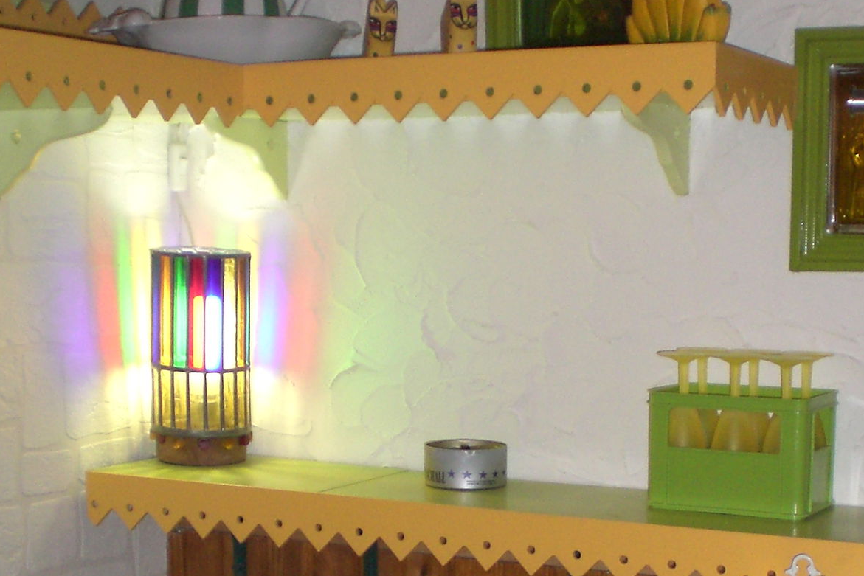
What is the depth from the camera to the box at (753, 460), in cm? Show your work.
Opposite edges: (648, 452), (833, 452)
Real size parallel to the image plane ≈ 20.6 cm
Apparent size = 833 - 648 = 185 px
Focal length ≈ 1730 px
Distance = focal length · real size / apparent size = 1730 · 20.6 / 185 = 192.6 cm
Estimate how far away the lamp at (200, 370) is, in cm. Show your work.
Opposite edges: (201, 249), (200, 466)
Real size parallel to the image plane ≈ 28.4 cm
Apparent size = √((201 - 200)² + (466 - 249)²) = 217 px
Distance = focal length · real size / apparent size = 1730 · 28.4 / 217 = 226.4 cm
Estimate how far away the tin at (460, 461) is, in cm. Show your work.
Opposite edges: (424, 464), (506, 464)
Real size parallel to the image plane ≈ 9.9 cm
Apparent size = 506 - 424 = 82 px
Distance = focal length · real size / apparent size = 1730 · 9.9 / 82 = 208.9 cm
